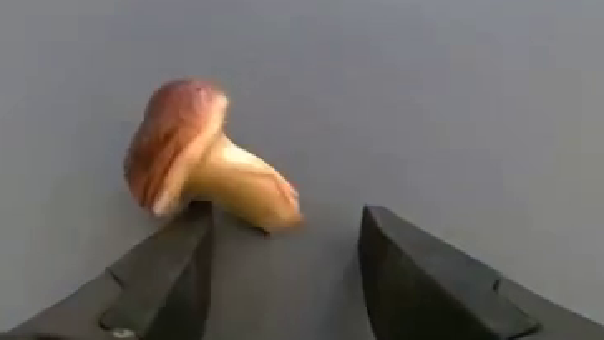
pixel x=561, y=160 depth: 13.2 cm.
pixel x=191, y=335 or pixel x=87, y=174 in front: Pixel x=191, y=335.
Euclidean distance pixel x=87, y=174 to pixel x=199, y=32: 4.6 cm.
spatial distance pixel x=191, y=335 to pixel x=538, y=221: 8.1 cm.
